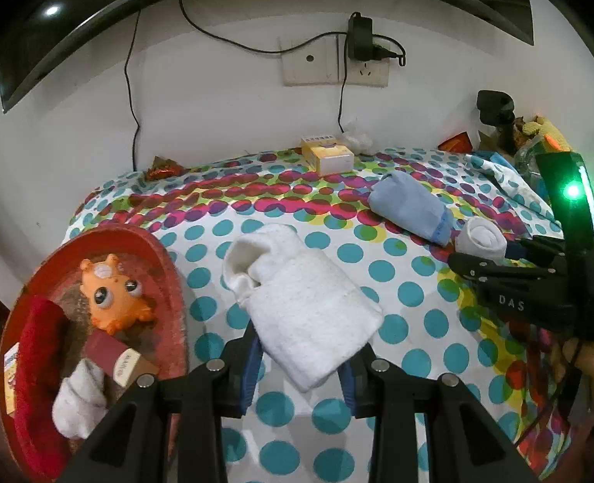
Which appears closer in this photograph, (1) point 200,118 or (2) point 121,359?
(2) point 121,359

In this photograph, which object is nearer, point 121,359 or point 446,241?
point 121,359

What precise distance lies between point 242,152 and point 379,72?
10.30 inches

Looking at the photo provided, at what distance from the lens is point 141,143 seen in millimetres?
324

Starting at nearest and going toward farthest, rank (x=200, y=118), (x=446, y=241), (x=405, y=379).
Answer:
(x=405, y=379) < (x=446, y=241) < (x=200, y=118)

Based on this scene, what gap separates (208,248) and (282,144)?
231mm

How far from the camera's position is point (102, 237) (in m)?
0.209

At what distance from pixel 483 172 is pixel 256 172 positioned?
0.380 meters

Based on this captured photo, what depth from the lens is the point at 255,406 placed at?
0.398 feet

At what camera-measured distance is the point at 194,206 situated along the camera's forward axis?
281 millimetres

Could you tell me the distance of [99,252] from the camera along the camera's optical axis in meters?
0.219

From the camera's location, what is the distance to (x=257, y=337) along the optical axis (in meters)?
0.094

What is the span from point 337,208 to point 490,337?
0.203 meters

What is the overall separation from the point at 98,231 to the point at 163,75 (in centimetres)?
25.0

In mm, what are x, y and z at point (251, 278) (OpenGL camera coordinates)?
(-20, -16, -104)

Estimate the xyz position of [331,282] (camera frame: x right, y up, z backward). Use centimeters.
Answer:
(1.4, -1.7, -9.8)

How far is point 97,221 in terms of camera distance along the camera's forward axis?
0.843 ft

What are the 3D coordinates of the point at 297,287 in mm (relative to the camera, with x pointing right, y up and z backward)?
(0, -18, -94)

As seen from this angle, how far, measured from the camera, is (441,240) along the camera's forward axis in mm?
201

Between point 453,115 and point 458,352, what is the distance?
42.7cm

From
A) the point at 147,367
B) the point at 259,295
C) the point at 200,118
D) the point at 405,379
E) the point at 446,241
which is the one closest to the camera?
the point at 405,379

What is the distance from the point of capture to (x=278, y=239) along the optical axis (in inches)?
4.28

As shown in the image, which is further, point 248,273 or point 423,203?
point 423,203
